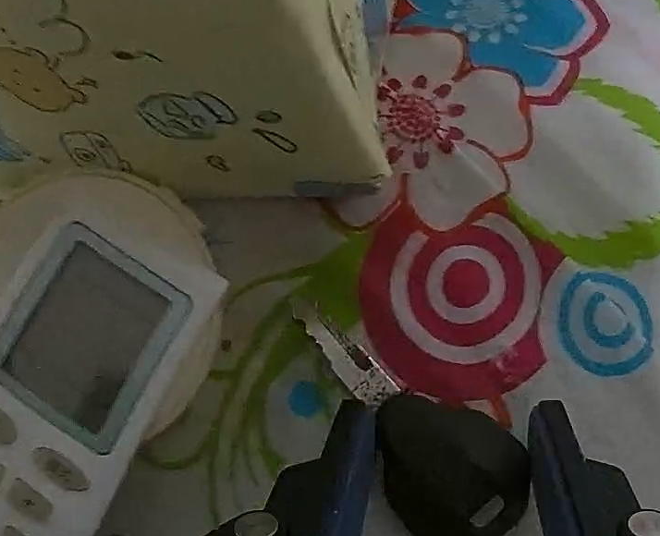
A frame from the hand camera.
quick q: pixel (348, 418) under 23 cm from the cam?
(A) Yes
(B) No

A

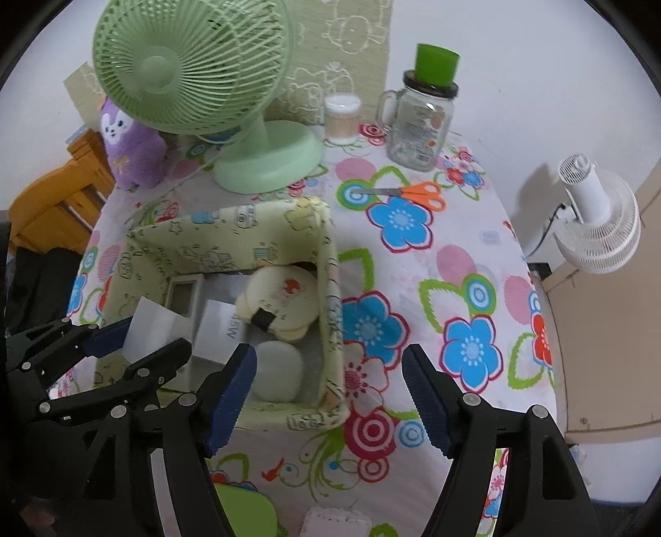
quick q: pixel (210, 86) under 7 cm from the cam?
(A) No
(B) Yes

A

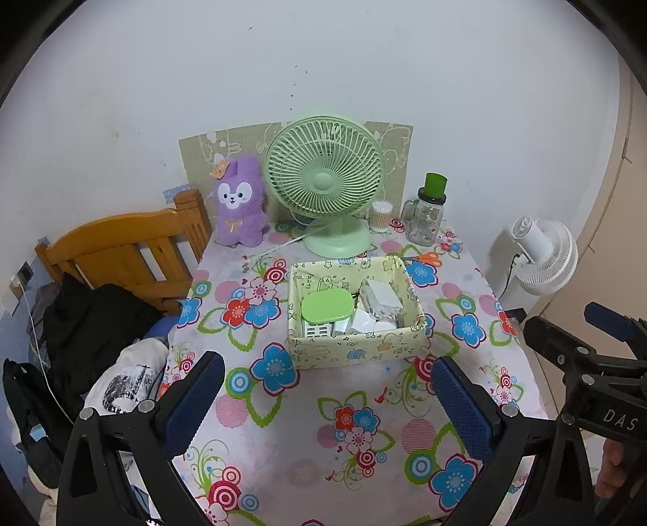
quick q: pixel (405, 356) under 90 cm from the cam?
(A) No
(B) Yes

B

